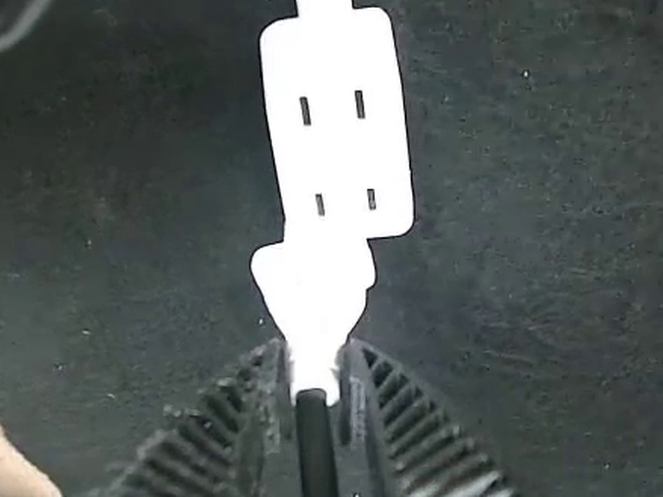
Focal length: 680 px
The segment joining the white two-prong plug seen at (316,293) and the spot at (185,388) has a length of 0.085 m.
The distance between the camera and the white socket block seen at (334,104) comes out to 0.144 m.
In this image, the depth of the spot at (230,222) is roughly 0.182 m.
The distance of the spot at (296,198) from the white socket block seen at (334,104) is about 0.021 m.
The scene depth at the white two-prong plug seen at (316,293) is 0.138 m.
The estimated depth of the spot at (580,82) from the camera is 0.162 m.
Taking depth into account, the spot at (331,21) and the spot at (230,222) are 0.061 m apart.
